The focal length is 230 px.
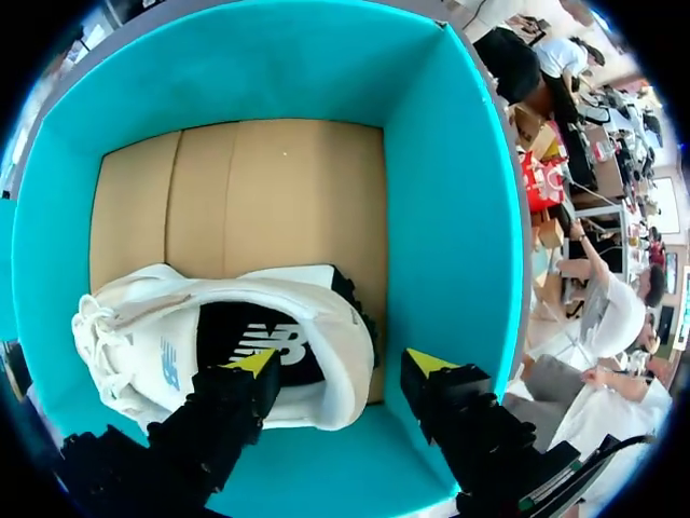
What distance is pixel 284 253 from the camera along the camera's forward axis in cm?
18.7

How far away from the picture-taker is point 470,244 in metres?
0.096

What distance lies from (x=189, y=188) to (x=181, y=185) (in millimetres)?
11

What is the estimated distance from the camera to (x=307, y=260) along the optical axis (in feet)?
0.623

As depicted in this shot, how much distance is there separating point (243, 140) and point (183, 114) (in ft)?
0.238

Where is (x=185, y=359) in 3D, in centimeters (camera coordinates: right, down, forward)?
(-7.0, 4.2, 7.7)

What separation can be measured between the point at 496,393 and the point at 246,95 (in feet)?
0.847

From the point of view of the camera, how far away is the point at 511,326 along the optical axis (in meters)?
0.071

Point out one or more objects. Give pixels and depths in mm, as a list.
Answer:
- black insole (253, 340): 145 mm
- grey-beige sneaker (162, 344): 74 mm

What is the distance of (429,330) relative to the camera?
0.133 m

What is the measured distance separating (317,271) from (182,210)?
140mm

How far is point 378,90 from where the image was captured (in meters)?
0.144

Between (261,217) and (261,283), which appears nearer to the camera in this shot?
(261,283)

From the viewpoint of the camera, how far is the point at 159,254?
6.51 inches

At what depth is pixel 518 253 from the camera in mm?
71

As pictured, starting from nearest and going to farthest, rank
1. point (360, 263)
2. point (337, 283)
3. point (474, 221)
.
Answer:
1. point (474, 221)
2. point (337, 283)
3. point (360, 263)

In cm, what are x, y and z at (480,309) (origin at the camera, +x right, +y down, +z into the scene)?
(6.2, 2.0, 8.9)

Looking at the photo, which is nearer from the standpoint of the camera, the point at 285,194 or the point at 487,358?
the point at 487,358
